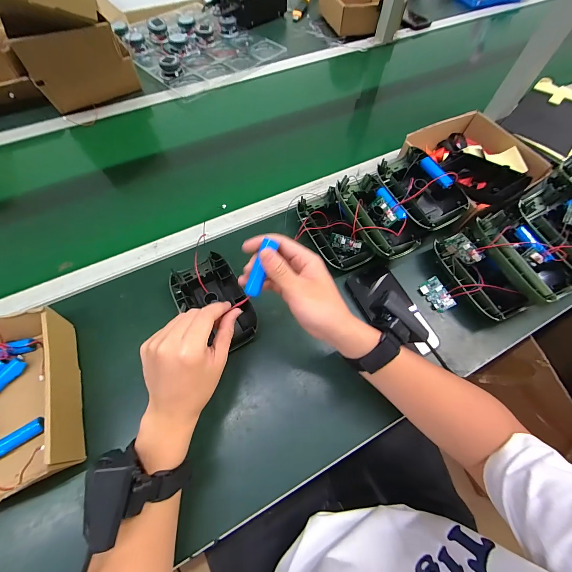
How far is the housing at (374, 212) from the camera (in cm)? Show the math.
Edges: (344, 177), (408, 253)
Physical span ≈ 16.6 cm
Apparent span = √((408 - 344)² + (253 - 177)²) = 99 px
Focal length ≈ 280 px
Depth = focal length · physical span / apparent span = 280 · 16.6 / 99 = 46.9 cm
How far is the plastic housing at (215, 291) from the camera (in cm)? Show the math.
Edges: (192, 267), (238, 348)
Physical span ≈ 14.3 cm
Apparent span = √((238 - 192)² + (348 - 267)²) = 93 px
Depth = focal length · physical span / apparent span = 280 · 14.3 / 93 = 43.1 cm
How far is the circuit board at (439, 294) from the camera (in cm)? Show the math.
Edges: (425, 281), (448, 309)
Physical span ≈ 6.1 cm
Apparent span = √((448 - 425)² + (309 - 281)²) = 36 px
Depth = focal length · physical span / apparent span = 280 · 6.1 / 36 = 47.4 cm
